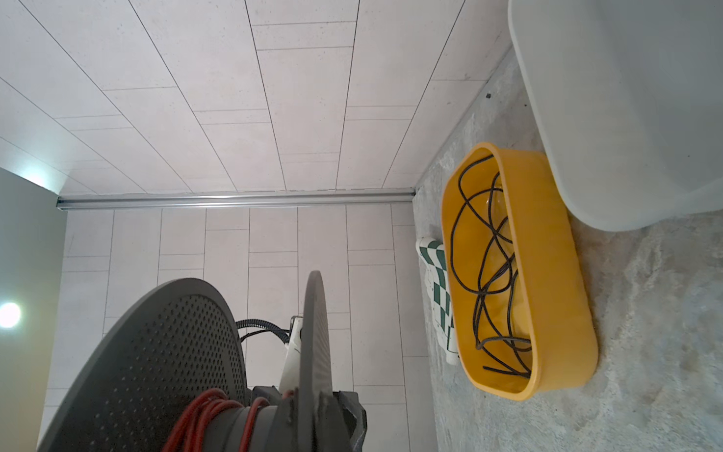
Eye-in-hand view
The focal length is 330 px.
The distance between the lens and the spot at x=306, y=82 is 50 cm.
Straight-line distance, the spot at x=306, y=82 to the spot at x=179, y=51: 18 cm.
The distance between the camera and the spot at x=179, y=51 comes out to 41 cm.
The camera is separated from the spot at x=273, y=436 by 7 cm.
The distance between the camera and the spot at x=236, y=13 comes out to 38 cm.
The depth at the spot at x=698, y=370 is 25 cm.
The depth of the spot at x=534, y=292 is 31 cm.
